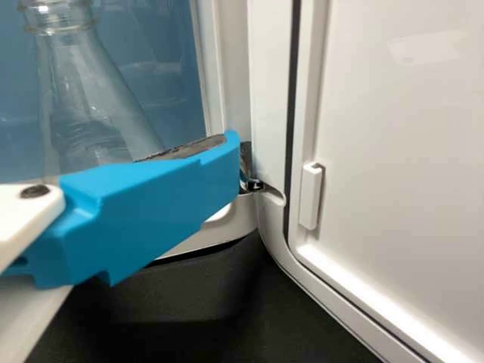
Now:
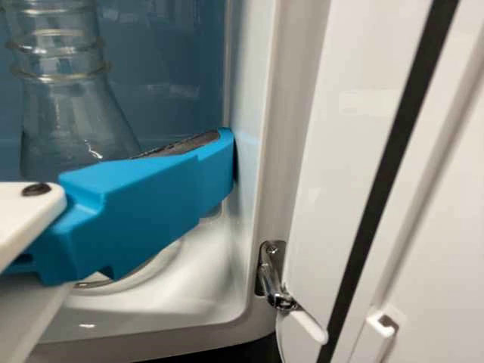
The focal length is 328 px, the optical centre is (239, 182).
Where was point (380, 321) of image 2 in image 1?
[312, 166]
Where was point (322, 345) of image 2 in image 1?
[284, 207]
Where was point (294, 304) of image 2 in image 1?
[262, 185]
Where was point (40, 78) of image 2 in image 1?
[46, 31]
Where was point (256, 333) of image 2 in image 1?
[243, 230]
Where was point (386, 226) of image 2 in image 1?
[301, 87]
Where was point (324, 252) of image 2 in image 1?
[272, 129]
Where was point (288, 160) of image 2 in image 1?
[239, 66]
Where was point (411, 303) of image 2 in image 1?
[328, 144]
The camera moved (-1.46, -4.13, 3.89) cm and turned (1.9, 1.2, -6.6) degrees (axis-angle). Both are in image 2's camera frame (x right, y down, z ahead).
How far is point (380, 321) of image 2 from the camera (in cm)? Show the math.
Match in image 1: (312, 166)
Lens distortion: small
Corrected for the turn = (312, 166) rotated by (-1.9, -1.2, 6.6) degrees = (306, 185)
Parallax in y = 185 - 321 = -136 px
Pixels from centre = 185 - 182 = 3 px
Depth = (focal length × move down - pixels from centre × move ahead) / parallax = (328 × (-4.13) - 3 × 3.89) / (-136) = (-1354.64 - 11.67) / (-136) = -1366.31 / (-136) = 10.0 cm
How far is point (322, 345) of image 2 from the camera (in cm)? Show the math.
Match in image 1: (284, 207)
Lens distortion: small
Corrected for the turn = (284, 207) rotated by (-1.9, -1.2, 6.6) degrees = (273, 222)
Parallax in y = 222 - 345 = -123 px
Pixels from centre = 222 - 182 = 40 px
Depth = (focal length × move down - pixels from centre × move ahead) / parallax = (328 × (-4.13) - 40 × 3.89) / (-123) = (-1354.64 - 155.6) / (-123) = -1510.24 / (-123) = 12.3 cm
